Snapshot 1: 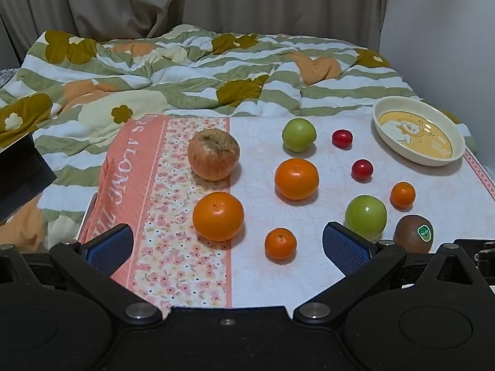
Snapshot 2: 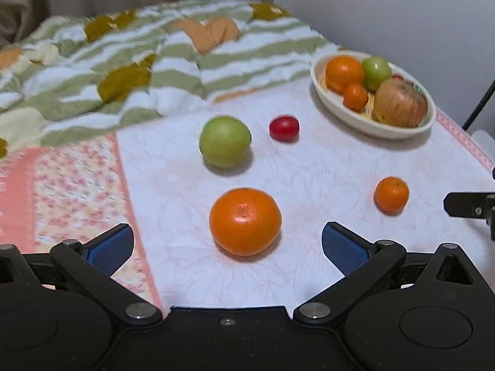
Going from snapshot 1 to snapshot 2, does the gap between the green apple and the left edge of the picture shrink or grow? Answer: shrink
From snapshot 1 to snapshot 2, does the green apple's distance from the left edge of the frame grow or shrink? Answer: shrink
